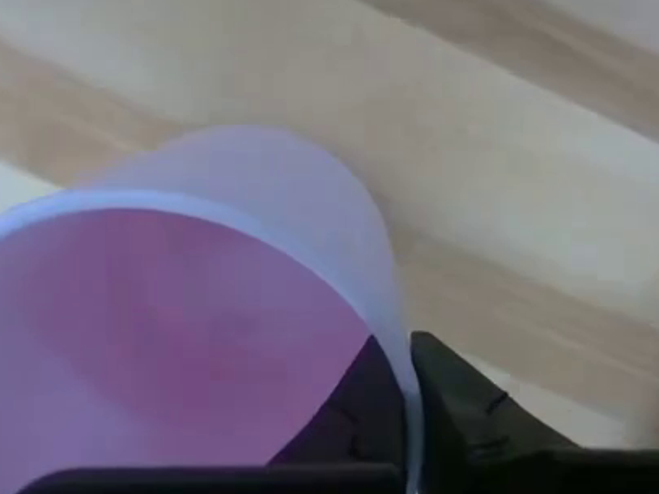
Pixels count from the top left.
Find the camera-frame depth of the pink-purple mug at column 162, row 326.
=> 15.1 centimetres.
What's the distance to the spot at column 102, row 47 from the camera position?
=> 16.0 centimetres.
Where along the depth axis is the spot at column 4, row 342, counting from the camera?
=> 10.9 centimetres.
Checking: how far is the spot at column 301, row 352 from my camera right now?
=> 15.8 centimetres.
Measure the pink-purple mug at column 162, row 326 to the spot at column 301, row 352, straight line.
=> 4.1 centimetres.
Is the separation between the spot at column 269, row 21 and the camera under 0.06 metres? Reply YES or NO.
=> NO.
